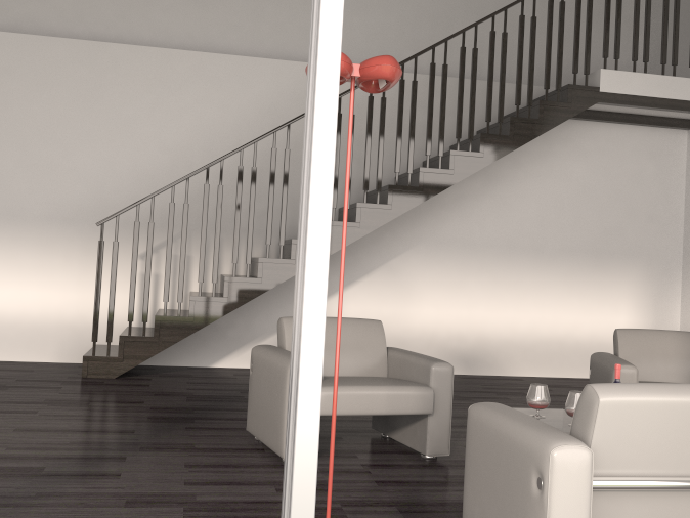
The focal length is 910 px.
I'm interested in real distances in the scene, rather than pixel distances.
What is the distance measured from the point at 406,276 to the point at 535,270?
1366 millimetres

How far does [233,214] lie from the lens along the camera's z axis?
8.76m

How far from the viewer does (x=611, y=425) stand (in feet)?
9.03

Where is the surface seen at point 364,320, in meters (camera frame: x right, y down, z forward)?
(0.12, 0.38, 5.54)

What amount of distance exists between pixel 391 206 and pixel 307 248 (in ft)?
19.5

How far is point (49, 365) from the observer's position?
823cm

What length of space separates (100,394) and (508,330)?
426 cm

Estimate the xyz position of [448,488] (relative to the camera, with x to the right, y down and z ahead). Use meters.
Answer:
(0.50, 1.09, 4.33)

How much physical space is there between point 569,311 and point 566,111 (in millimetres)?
2204

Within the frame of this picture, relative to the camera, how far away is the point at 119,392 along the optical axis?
6.86m

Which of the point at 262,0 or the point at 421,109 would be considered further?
the point at 262,0

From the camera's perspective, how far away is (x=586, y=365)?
936cm

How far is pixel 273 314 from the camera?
29.0 feet

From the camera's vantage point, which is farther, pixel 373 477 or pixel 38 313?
pixel 38 313

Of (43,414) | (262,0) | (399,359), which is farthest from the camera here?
(262,0)

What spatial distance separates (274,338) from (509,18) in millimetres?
4588

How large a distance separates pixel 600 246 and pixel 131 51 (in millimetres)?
5090

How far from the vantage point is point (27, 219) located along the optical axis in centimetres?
845

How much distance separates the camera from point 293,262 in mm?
7850

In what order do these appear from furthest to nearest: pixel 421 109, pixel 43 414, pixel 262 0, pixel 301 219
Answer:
pixel 262 0
pixel 421 109
pixel 43 414
pixel 301 219

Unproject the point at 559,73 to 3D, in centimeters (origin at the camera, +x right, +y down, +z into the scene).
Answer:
(199, -172, 826)

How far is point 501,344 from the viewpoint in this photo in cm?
921

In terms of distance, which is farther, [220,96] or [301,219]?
[220,96]
